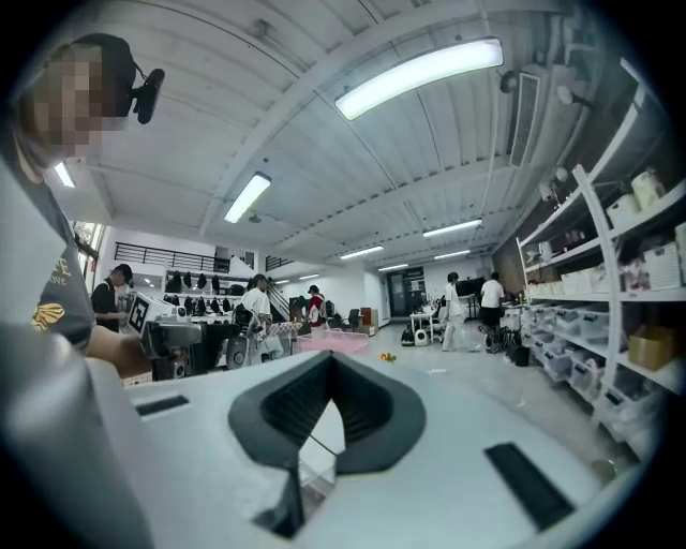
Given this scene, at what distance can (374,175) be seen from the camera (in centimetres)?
198.3

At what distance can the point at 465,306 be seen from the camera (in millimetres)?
5447

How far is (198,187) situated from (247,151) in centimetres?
116.1

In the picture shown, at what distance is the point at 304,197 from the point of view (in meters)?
2.41

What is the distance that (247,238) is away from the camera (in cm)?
368.4

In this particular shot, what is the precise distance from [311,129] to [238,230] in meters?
2.73

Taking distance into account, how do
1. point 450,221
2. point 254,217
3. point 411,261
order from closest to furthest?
point 254,217 < point 450,221 < point 411,261

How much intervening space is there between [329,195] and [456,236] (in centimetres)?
405.3

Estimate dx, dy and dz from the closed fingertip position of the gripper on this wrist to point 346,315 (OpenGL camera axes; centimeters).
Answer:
(46.1, -146.6, -570.9)

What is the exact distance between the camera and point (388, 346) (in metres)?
3.89

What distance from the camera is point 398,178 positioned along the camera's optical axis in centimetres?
202.5

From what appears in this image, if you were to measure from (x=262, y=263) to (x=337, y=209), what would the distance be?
7.789ft

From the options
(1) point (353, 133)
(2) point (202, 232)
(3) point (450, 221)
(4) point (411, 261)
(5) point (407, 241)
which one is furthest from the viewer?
(4) point (411, 261)

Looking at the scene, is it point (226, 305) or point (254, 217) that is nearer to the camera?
point (254, 217)

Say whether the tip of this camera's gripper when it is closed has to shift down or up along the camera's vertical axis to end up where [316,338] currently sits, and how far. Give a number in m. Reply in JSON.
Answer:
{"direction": "down", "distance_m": 0.320}

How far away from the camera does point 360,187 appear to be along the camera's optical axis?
2236 mm

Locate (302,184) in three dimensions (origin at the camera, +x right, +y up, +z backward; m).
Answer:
(-0.448, 1.276, -2.126)

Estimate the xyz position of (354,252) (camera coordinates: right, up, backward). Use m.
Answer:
(0.524, 0.574, -4.222)

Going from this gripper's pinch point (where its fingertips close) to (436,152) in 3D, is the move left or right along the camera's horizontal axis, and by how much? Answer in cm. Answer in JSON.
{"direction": "right", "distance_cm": 125.1}

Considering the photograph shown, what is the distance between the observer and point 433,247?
503.5cm

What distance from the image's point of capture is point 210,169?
60.03 inches

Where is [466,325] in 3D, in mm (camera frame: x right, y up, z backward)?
(4587, -1772, -4571)

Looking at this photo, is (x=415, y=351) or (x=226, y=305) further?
(x=415, y=351)

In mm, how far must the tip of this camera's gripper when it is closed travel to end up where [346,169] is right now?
2270

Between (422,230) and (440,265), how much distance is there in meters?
2.60

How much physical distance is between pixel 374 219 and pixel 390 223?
0.47 m

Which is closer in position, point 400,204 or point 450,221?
point 400,204
